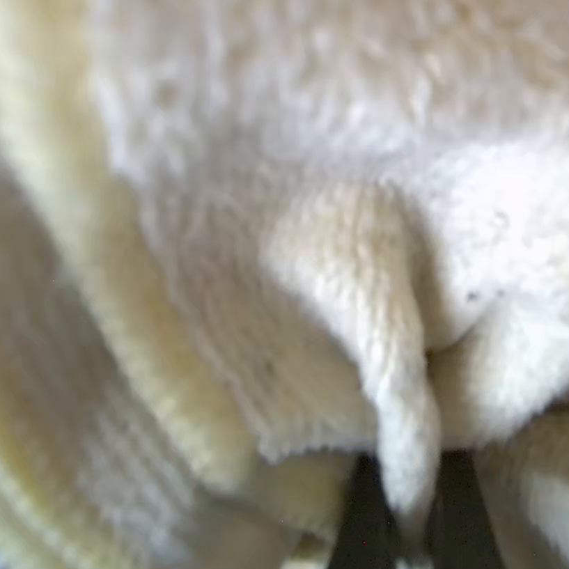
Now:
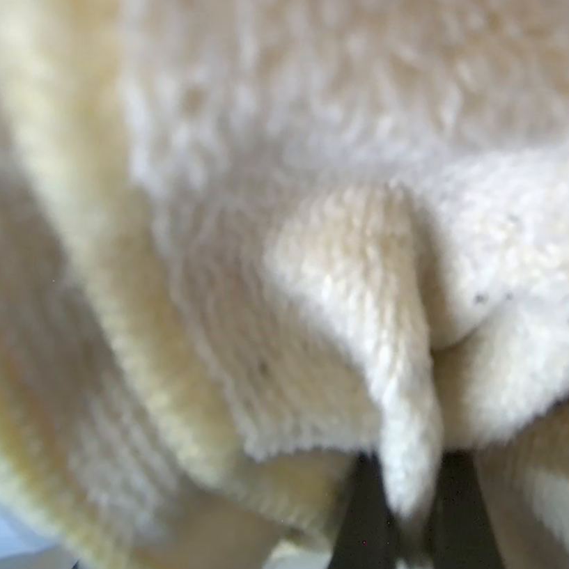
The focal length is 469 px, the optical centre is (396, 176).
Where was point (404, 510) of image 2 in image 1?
moved
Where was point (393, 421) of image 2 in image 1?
moved
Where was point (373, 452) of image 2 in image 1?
moved
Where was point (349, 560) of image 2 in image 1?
on the gripper
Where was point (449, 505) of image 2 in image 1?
on the gripper
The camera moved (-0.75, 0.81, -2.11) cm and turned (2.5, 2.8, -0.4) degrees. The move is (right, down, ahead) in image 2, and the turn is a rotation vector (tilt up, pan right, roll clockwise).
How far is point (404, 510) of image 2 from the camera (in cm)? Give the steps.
In image 1: it moved, so can't triangulate
Depth by eye ≈ 6.8 cm
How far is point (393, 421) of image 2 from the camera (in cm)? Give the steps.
In image 1: it moved, so can't triangulate
Depth by eye ≈ 6.7 cm
